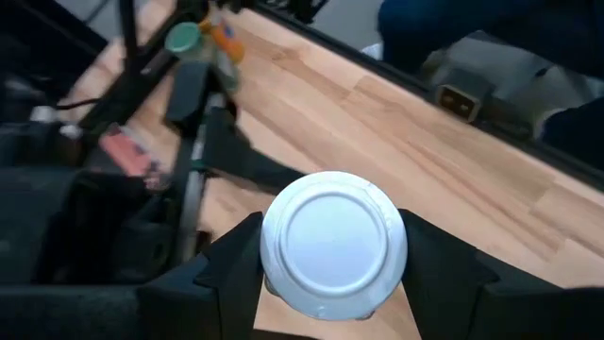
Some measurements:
The scene depth at the spot at 514,125 is 31.3 cm.
Between the spot at 122,275 and the spot at 432,90, the more distant from the lens is the spot at 432,90.
The spot at 479,242 and the spot at 573,212 are 8.9 cm apart.
The spot at 311,151 has a depth from the camera of 39.5 cm.
Looking at the spot at 512,15 and the spot at 573,212, the camera sits closer to the spot at 573,212.
The photo places the spot at 479,242 at a depth of 30.6 cm.
As the crow flies, the spot at 514,125 to the spot at 432,90 is 9.7 cm.
